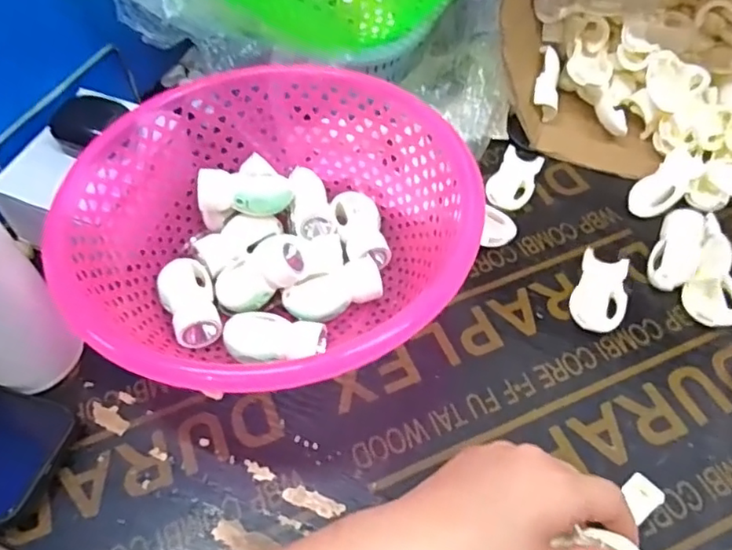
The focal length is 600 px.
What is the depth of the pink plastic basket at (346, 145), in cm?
41.6
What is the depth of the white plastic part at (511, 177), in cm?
49.4
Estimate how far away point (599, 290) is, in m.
0.41
